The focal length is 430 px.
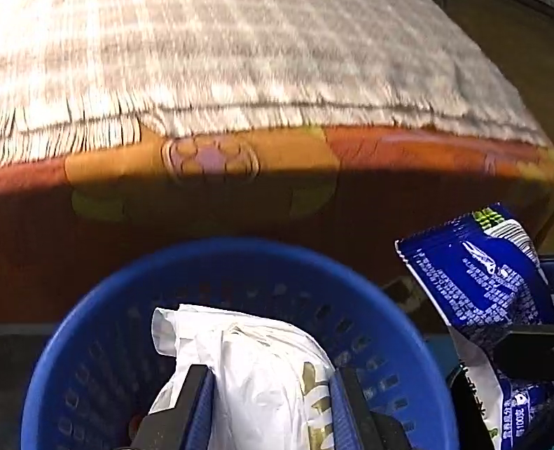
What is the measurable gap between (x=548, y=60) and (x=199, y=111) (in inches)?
73.88

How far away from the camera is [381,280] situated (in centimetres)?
43.9

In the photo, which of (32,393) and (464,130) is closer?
(32,393)

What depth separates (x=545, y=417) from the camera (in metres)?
0.119

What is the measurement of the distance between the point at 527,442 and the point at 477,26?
170.6 centimetres

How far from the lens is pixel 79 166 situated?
215 millimetres

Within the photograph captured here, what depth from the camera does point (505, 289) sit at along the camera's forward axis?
12.9 cm

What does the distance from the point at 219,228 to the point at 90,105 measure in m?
0.116

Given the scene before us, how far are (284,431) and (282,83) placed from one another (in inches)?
9.74

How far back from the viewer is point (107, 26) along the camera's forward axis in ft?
0.937

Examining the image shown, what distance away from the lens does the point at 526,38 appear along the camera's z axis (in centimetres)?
157.7

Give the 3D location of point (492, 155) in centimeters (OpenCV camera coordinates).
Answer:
(18.8, -6.4, 34.2)

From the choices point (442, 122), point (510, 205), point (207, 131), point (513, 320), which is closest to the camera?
point (513, 320)

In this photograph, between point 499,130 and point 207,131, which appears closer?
point 207,131

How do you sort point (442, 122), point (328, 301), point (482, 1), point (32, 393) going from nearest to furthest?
1. point (32, 393)
2. point (328, 301)
3. point (442, 122)
4. point (482, 1)

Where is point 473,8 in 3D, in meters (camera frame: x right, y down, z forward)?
(0.836, -0.951, 1.547)

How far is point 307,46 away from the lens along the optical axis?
33.3 cm

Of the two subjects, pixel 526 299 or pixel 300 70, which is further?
pixel 300 70

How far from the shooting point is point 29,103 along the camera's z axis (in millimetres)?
230

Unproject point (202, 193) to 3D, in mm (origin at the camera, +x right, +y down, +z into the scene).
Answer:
(-43, -19, 249)

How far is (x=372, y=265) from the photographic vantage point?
15.81 inches

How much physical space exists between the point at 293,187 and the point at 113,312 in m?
0.135

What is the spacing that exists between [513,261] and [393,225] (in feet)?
0.688
